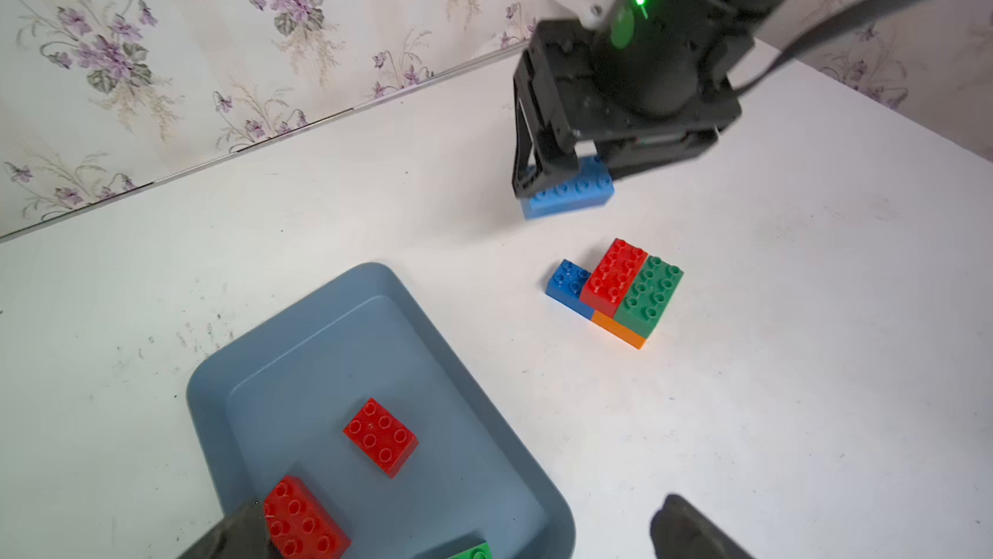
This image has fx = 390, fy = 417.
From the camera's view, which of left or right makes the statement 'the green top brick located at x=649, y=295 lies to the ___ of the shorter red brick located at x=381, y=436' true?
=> right
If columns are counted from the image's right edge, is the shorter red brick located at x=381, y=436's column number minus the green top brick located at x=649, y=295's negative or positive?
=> positive
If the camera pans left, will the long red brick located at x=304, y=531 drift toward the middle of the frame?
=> yes
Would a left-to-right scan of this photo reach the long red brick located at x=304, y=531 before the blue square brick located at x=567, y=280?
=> yes
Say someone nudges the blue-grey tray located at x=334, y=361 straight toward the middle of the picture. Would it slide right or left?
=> right
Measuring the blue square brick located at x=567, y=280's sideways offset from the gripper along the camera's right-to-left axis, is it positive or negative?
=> negative
